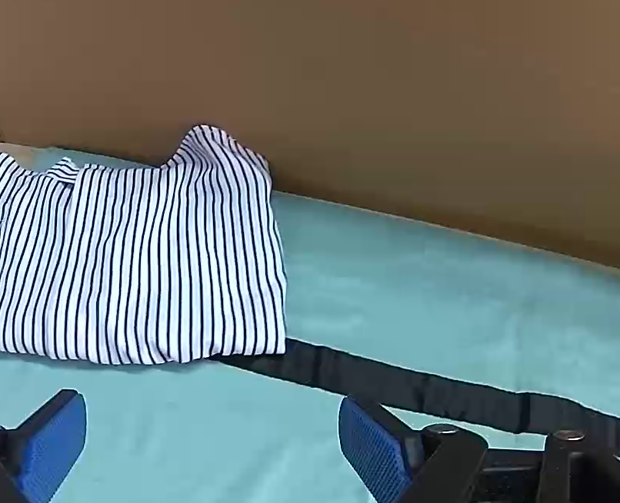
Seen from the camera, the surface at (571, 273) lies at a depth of 19.4 inches.
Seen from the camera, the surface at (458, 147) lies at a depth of 17.6 inches.
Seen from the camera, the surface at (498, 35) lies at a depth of 14.8 inches.
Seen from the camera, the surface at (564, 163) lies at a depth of 17.3 inches.
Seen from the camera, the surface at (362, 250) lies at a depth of 19.1 inches.
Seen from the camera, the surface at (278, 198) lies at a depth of 19.9 inches.
